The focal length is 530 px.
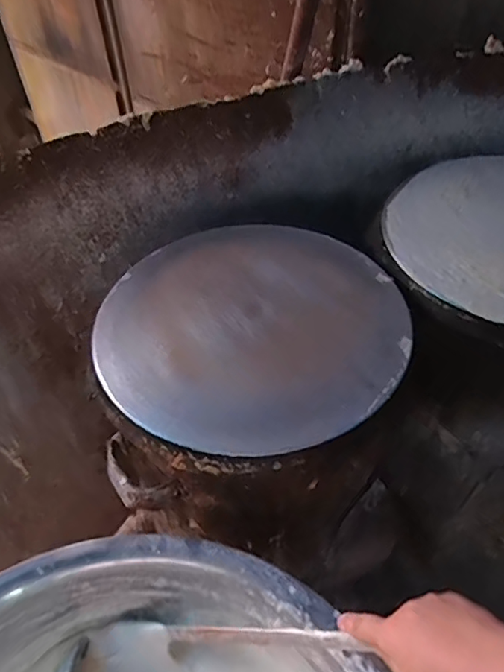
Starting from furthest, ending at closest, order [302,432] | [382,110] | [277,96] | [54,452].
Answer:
[54,452] → [382,110] → [277,96] → [302,432]

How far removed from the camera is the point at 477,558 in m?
1.353

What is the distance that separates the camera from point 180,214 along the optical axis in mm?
925

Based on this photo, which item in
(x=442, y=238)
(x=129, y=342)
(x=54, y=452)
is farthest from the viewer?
(x=54, y=452)

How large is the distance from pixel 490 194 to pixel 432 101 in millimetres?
241

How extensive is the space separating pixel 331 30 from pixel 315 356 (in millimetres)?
720

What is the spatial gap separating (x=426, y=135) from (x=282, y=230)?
37.9 centimetres

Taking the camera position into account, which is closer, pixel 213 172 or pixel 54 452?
pixel 213 172

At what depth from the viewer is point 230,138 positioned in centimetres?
84.8

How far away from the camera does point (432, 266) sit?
0.702 metres

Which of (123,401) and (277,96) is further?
(277,96)

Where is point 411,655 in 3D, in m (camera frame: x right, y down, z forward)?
(0.119, 0.238, 0.395)

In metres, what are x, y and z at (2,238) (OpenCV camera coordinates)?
(-0.365, -0.143, 0.775)

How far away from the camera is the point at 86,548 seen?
56.6 centimetres

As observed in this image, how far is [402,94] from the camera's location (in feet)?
2.937

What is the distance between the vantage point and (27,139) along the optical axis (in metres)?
2.213

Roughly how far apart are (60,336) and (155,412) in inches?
18.35

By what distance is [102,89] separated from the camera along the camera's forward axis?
1638mm

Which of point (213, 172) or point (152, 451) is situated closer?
point (152, 451)

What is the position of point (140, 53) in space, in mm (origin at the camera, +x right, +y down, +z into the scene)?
(-293, -745, 1395)

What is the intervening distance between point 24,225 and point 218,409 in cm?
44.6

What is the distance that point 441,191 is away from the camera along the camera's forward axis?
798 millimetres

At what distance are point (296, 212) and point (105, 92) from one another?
39.08 inches
